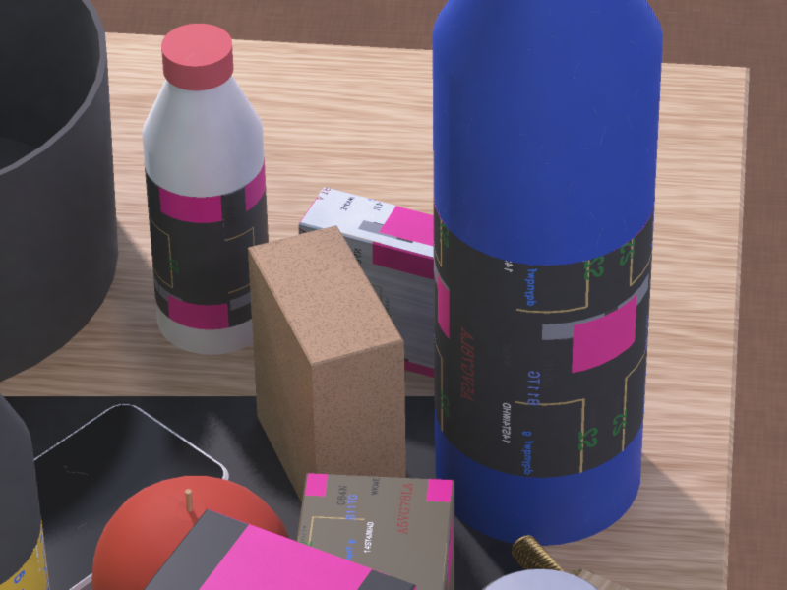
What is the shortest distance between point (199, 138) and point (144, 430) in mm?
130

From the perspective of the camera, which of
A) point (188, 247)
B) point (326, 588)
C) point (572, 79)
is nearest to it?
point (326, 588)

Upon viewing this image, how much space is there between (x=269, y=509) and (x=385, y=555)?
5.9 centimetres

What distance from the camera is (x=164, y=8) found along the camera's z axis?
3.053m

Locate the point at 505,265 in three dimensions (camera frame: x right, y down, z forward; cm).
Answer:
(4.3, -1.2, 127.2)

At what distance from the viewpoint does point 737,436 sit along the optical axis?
8.567ft

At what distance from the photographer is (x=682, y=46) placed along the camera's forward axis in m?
2.998

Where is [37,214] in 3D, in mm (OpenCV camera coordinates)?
(-153, -34, 1407)

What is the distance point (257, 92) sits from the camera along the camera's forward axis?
5.268ft

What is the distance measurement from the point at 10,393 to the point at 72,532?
3.99 inches

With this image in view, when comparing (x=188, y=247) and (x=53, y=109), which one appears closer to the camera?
(x=188, y=247)

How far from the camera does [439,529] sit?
4.190 feet

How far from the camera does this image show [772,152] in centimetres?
288.0

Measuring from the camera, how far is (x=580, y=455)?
4.393 ft

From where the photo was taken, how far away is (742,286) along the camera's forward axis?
274.7cm

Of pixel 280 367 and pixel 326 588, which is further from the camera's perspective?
pixel 280 367

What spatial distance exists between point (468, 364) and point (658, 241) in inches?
8.88

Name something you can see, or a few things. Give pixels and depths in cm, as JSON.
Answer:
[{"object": "box", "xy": [326, 361], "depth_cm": 131.2}]
